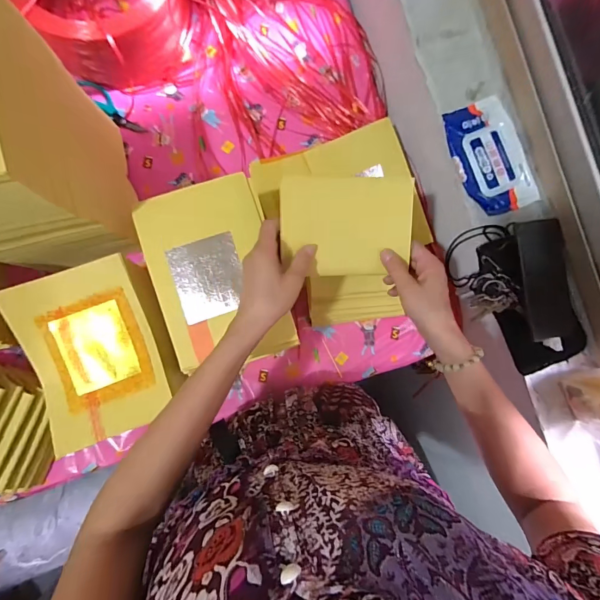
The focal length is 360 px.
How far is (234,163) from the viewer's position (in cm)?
66.2

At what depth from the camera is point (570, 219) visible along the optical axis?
49.5 centimetres

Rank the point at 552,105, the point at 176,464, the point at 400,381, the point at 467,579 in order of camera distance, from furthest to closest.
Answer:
the point at 400,381 → the point at 552,105 → the point at 176,464 → the point at 467,579

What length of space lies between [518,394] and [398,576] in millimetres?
440

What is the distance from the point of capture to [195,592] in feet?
0.692

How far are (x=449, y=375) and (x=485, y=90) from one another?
0.456 meters

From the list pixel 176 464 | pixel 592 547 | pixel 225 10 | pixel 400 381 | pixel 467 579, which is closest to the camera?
pixel 467 579

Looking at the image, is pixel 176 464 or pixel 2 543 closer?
pixel 176 464

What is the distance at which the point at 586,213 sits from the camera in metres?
0.473

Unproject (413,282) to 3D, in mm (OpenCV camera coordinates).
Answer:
(133, -20, 422)

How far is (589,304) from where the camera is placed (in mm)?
500

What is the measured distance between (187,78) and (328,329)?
0.518 m

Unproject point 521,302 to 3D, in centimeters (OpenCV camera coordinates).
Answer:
(31.4, 0.4, 50.6)

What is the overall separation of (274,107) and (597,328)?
634 millimetres

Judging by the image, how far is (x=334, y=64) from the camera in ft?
2.249

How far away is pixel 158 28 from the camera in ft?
1.933

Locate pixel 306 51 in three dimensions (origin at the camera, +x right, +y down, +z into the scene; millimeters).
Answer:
(12, -464, 684)

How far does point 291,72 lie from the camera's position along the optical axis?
67.7 cm

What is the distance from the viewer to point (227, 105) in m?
0.667

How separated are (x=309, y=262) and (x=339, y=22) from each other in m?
0.547

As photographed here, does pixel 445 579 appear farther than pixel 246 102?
No

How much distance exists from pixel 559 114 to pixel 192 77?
590 millimetres

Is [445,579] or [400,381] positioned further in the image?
[400,381]
